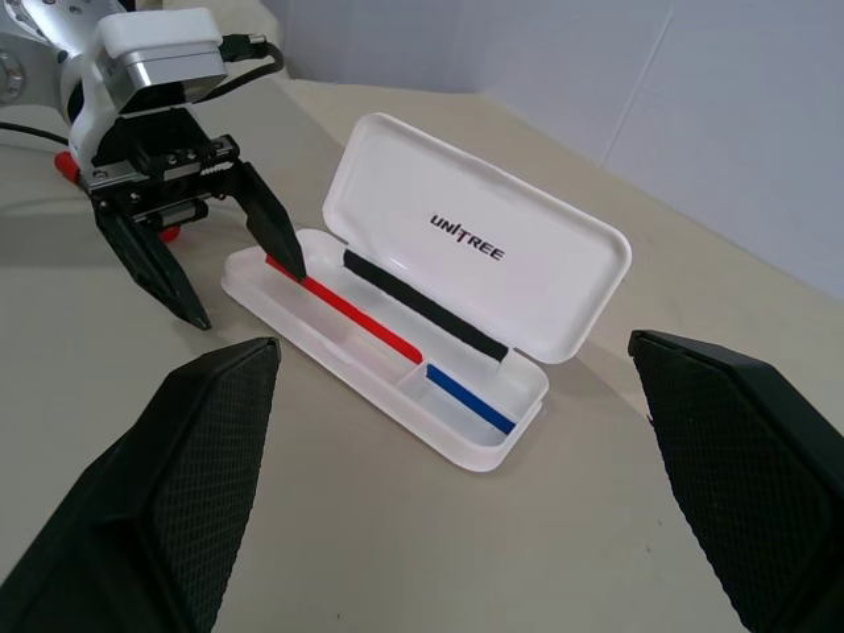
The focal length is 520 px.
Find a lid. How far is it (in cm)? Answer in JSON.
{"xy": [529, 269], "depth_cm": 30.1}
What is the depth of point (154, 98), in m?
0.217
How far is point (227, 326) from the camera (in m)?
0.305
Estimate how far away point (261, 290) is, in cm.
31.5
